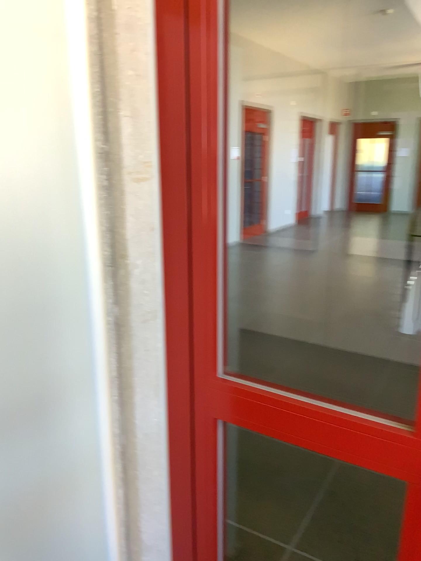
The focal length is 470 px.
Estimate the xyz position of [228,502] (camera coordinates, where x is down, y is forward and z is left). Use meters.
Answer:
(1.06, 2.18, -0.09)

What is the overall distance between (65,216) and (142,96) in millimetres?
284

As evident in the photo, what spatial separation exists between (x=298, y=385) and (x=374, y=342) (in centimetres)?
103

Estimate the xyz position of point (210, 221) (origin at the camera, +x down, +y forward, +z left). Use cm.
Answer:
(-11, 94, 0)

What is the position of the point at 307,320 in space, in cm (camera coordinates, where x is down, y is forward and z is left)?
(45, 461, -96)

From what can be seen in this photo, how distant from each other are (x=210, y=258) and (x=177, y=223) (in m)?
0.10

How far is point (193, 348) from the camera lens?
3.40ft

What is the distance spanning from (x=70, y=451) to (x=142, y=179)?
24.8 inches

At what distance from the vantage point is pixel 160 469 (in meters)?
1.15

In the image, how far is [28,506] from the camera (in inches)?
38.7

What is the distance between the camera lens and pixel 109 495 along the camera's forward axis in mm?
1160

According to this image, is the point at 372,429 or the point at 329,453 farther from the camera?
the point at 329,453

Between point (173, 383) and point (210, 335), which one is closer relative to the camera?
point (210, 335)

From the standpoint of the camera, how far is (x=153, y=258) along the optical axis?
1.00 meters

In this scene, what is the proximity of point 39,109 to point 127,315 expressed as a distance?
0.45 metres

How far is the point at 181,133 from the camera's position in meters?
0.93

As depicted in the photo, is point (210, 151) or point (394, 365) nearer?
point (210, 151)

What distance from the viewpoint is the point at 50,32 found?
87 centimetres

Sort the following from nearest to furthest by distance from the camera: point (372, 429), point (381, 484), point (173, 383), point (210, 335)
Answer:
point (372, 429) → point (210, 335) → point (173, 383) → point (381, 484)

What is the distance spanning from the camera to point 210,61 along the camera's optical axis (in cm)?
85

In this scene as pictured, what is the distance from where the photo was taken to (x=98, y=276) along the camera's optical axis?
1.01 m

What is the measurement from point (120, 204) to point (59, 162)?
0.14 metres

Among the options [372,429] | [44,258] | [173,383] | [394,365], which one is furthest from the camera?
[394,365]
